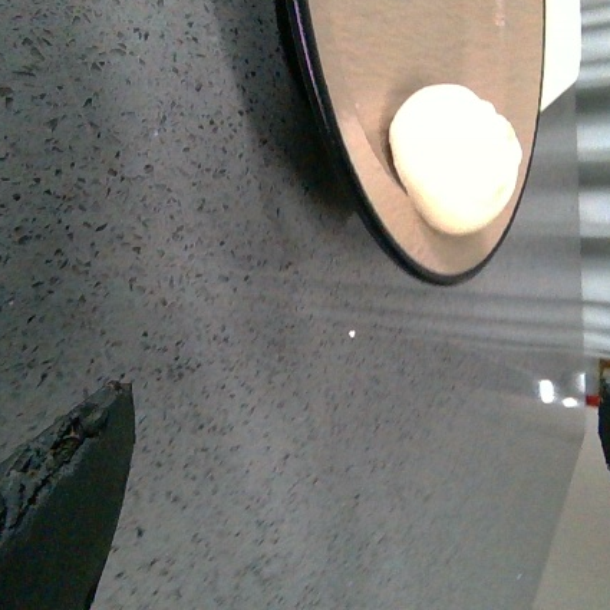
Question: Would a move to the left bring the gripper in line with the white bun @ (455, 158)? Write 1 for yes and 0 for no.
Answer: 0

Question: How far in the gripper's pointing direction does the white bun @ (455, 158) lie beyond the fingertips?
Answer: About 116 mm

